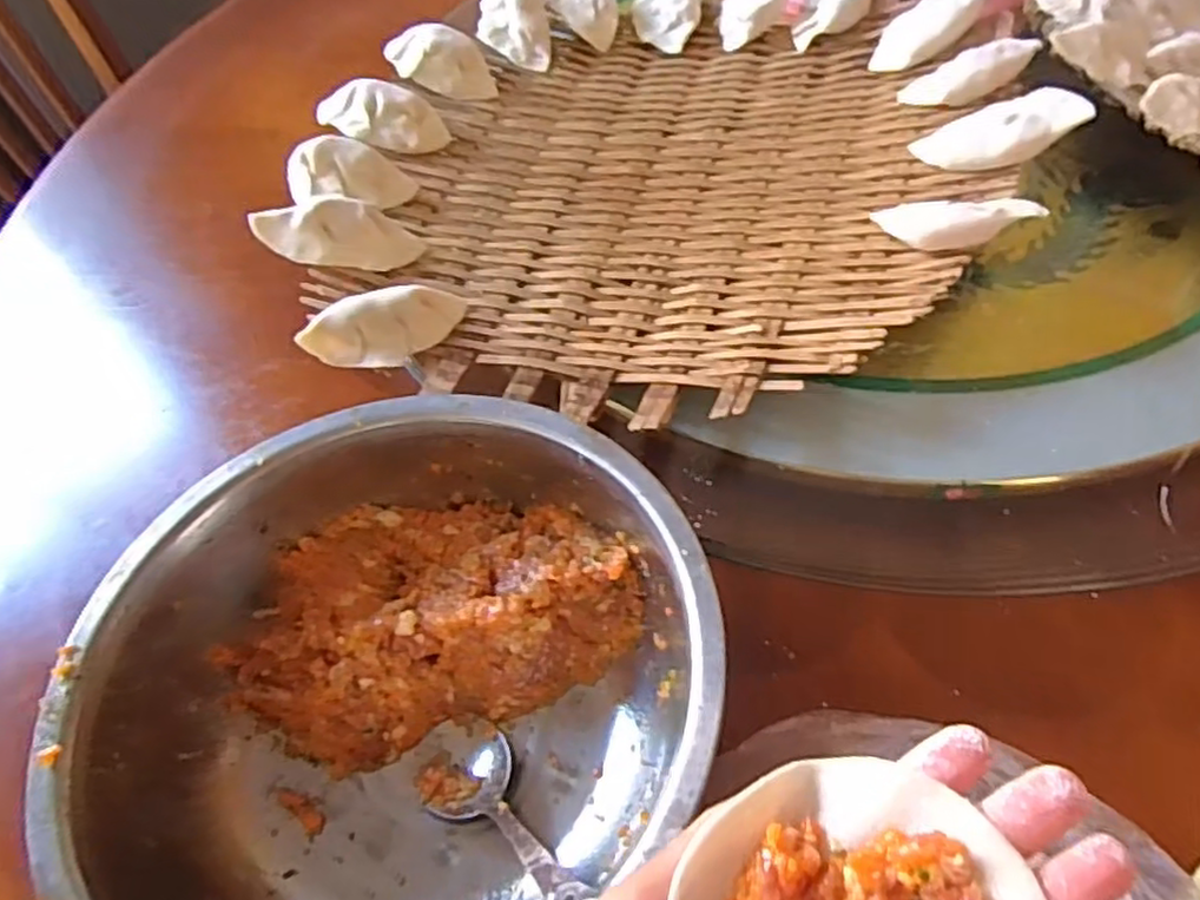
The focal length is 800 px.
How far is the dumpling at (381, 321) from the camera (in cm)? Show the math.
Edge pixels: (297, 345), (467, 307)
Actual size ~ 8.4 cm
Size in the image = sqrt((467 - 297)**2 + (345 - 307)**2) = 174 px
Depth = focal length * actual size / size in the image = 800 * 8.4 / 174 = 38.6 cm
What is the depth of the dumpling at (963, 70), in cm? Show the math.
Edge pixels: (915, 107), (1037, 39)
Actual size ~ 7.7 cm
Size in the image = sqrt((1037 - 915)**2 + (107 - 39)**2) = 140 px
Depth = focal length * actual size / size in the image = 800 * 7.7 / 140 = 44.0 cm
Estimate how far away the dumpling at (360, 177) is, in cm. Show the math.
Edge pixels: (285, 175), (417, 184)
Actual size ~ 7.3 cm
Size in the image = sqrt((417 - 285)**2 + (184 - 175)**2) = 132 px
Depth = focal length * actual size / size in the image = 800 * 7.3 / 132 = 44.2 cm
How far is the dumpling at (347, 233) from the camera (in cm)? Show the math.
Edge pixels: (248, 224), (422, 240)
Actual size ~ 8.9 cm
Size in the image = sqrt((422 - 248)**2 + (240 - 224)**2) = 175 px
Depth = focal length * actual size / size in the image = 800 * 8.9 / 175 = 40.7 cm
